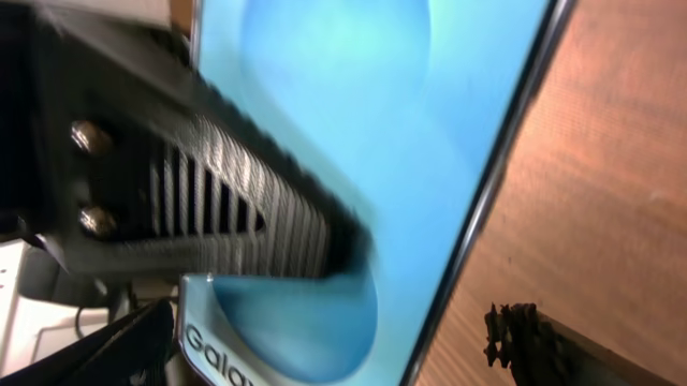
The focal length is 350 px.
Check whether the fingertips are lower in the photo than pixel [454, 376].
No.

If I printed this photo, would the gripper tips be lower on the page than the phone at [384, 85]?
Yes.

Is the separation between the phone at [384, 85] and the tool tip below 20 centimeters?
Yes.

